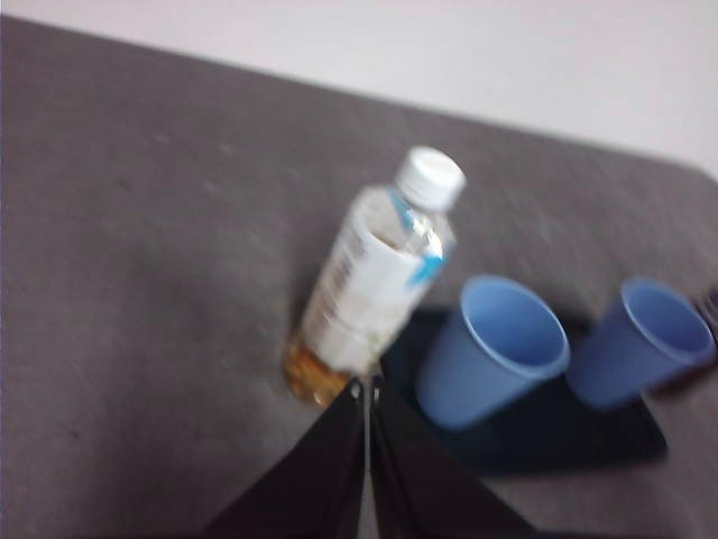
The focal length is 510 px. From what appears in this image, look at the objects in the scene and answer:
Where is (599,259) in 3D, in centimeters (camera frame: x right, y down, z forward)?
(30.2, -1.3, 66.5)

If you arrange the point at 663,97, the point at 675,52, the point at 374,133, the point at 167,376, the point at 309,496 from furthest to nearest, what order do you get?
the point at 663,97
the point at 675,52
the point at 374,133
the point at 167,376
the point at 309,496

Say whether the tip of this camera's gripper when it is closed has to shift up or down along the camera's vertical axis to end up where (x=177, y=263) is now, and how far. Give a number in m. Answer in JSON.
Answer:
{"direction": "up", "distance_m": 0.036}

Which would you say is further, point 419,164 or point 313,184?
point 313,184

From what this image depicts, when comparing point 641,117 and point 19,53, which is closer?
point 19,53

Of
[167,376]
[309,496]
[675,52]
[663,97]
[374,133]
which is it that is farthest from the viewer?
[663,97]

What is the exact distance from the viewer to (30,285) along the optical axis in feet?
1.226

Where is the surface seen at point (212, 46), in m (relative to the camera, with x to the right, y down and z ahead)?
(-0.199, -0.287, 0.656)

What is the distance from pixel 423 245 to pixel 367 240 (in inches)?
1.20

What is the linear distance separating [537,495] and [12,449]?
0.364m

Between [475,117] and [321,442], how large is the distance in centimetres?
81.0

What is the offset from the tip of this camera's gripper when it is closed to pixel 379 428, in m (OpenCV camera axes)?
(0.001, 0.001, -0.025)

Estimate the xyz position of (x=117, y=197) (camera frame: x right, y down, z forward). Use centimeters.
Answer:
(-22.3, -6.5, 45.7)

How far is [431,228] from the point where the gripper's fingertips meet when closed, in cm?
16.5

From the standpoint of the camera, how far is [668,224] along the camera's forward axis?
0.806 meters

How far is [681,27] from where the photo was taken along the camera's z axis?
774 mm

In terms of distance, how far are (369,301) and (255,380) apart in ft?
0.456

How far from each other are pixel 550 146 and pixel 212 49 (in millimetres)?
547

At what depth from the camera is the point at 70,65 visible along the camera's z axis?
0.561 m

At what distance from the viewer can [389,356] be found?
435 mm

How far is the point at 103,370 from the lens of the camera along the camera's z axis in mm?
352

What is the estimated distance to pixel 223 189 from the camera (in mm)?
513

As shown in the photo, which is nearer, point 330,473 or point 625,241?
point 330,473

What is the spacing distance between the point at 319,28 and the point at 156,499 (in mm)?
581

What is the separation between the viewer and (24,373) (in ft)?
1.089

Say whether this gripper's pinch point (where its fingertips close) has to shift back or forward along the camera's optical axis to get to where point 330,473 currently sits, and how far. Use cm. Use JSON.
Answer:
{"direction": "back", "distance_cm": 4.3}

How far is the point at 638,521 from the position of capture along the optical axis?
416 mm
